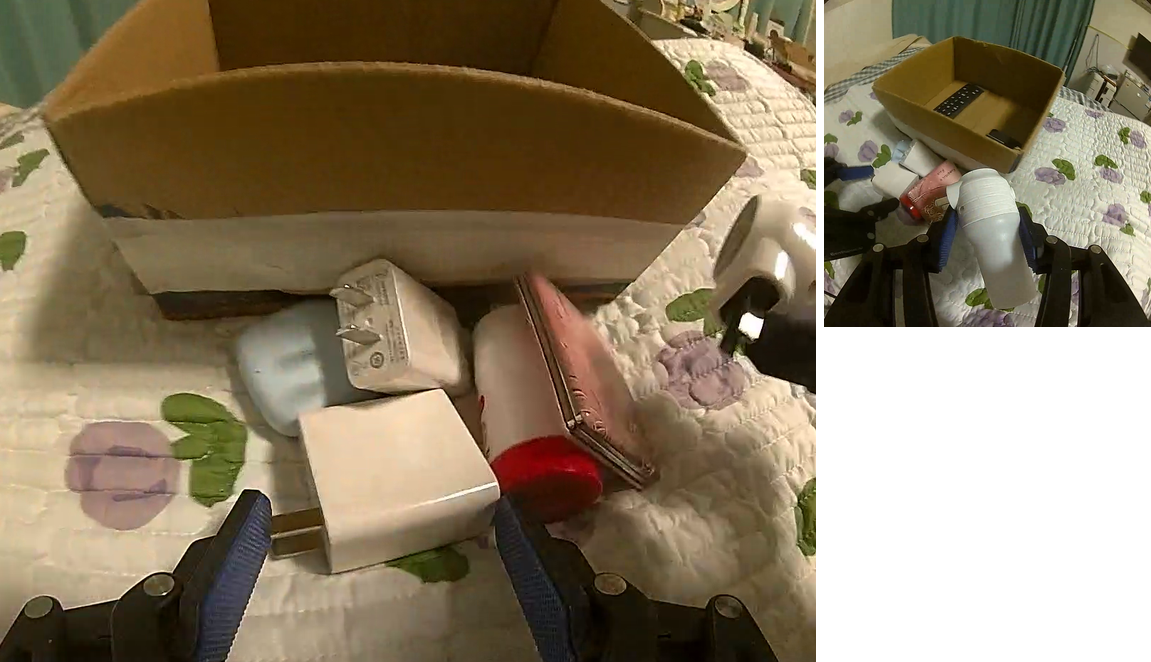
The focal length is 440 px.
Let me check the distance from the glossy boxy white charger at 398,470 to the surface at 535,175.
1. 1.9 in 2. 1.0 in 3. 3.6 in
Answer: 3
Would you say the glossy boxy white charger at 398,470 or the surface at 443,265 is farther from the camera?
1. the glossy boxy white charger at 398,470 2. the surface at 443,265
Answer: 2
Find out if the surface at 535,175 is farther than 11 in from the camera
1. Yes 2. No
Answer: 2
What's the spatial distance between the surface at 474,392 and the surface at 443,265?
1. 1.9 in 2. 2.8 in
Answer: 1
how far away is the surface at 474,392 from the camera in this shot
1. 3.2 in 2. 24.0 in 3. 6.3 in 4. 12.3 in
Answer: 3
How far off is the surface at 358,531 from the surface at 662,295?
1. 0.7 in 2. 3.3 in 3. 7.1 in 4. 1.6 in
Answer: 3
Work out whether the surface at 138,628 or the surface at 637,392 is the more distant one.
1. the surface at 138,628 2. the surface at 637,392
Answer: 2
